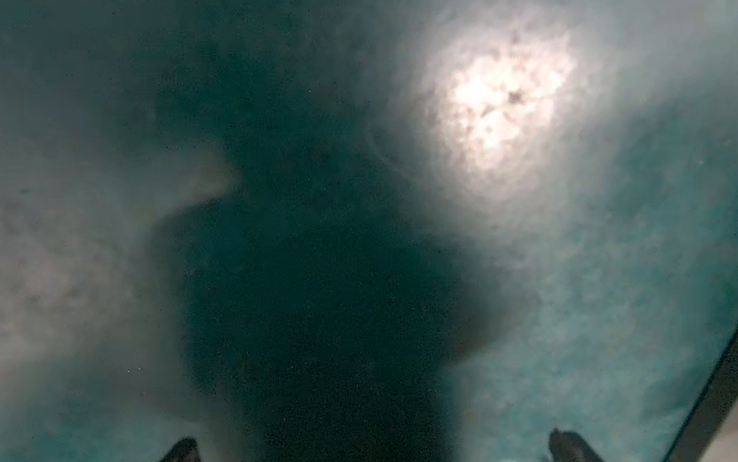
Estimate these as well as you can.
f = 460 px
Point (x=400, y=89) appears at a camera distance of 3 inches.
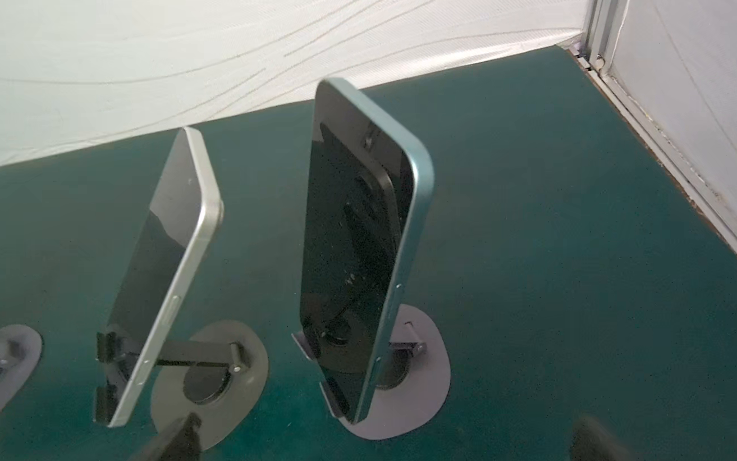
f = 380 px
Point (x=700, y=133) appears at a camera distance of 14 inches.
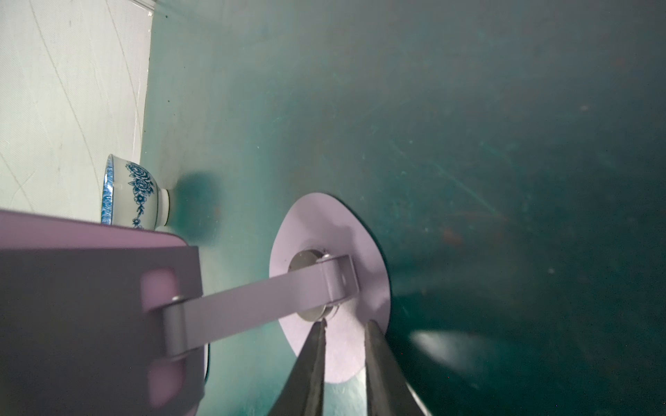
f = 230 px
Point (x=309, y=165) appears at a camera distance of 5 inches.
